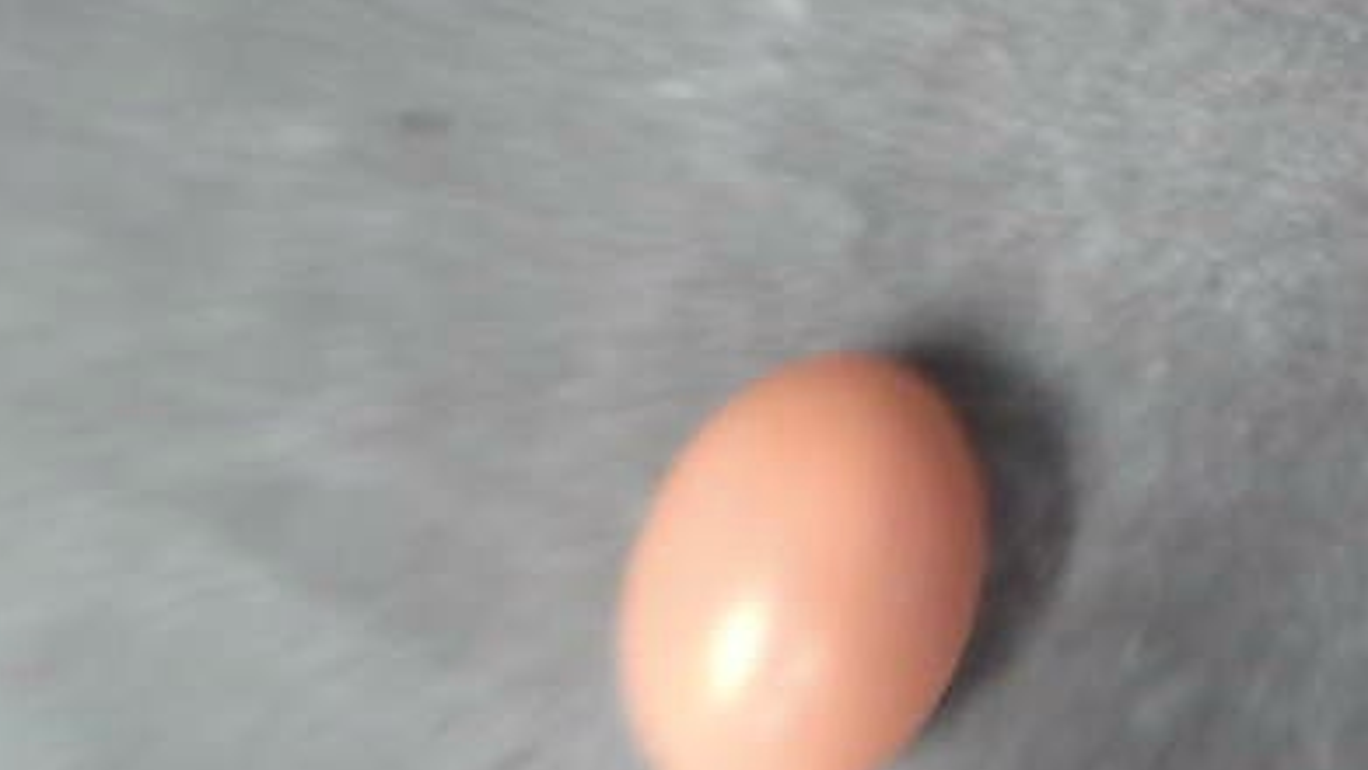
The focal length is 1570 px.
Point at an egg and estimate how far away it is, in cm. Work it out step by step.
Position in the image: (802, 589)
Edges: (640, 525), (965, 647)
Size in pixels = √((965 - 640)² + (647 - 525)²) = 347 px
Real size ≈ 4.4 cm
Depth = focal length · real size / size in pixels = 1570 · 4.4 / 347 = 19.9 cm
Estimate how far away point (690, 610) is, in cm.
19.4
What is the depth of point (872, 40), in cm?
23.4
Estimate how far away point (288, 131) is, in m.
0.268
